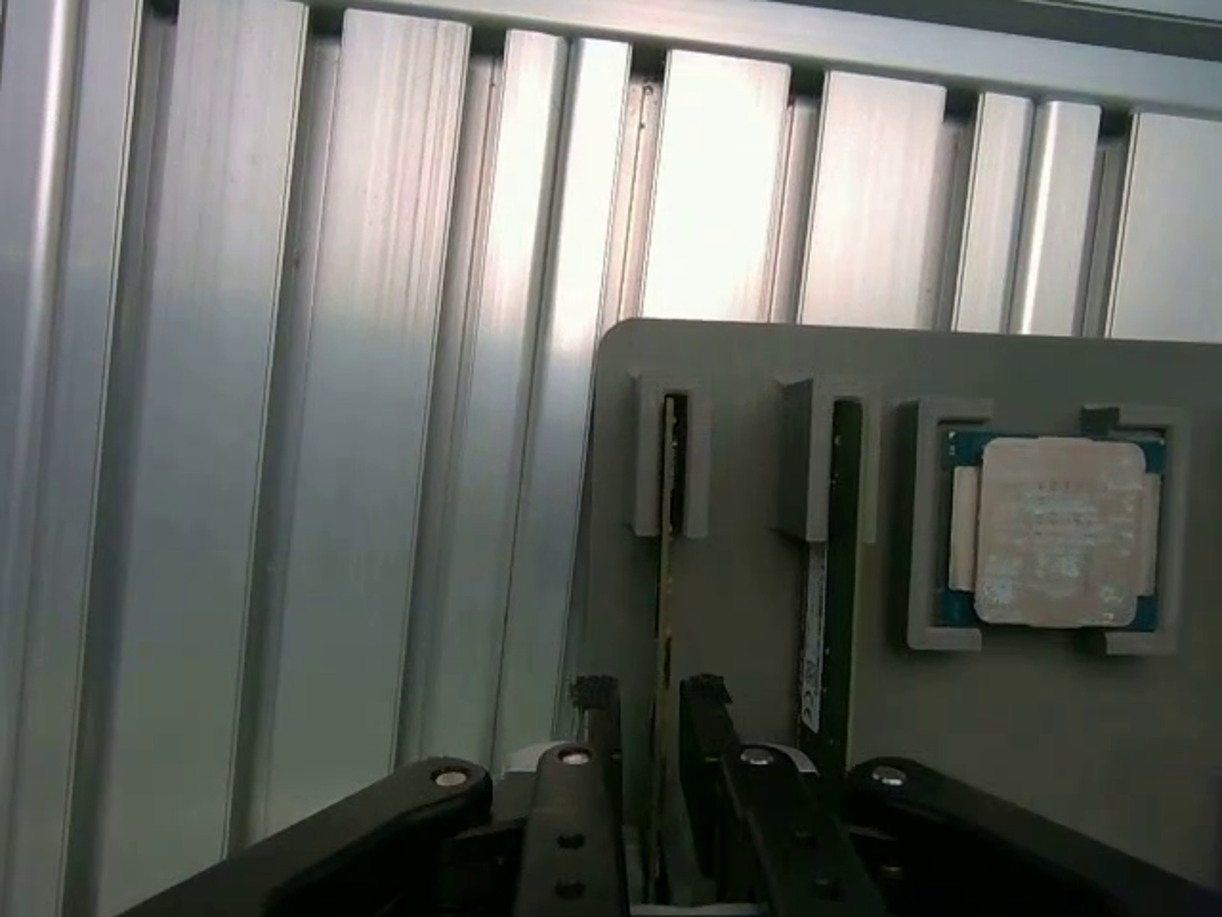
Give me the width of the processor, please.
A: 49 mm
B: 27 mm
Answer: A
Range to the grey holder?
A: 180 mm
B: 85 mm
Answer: A
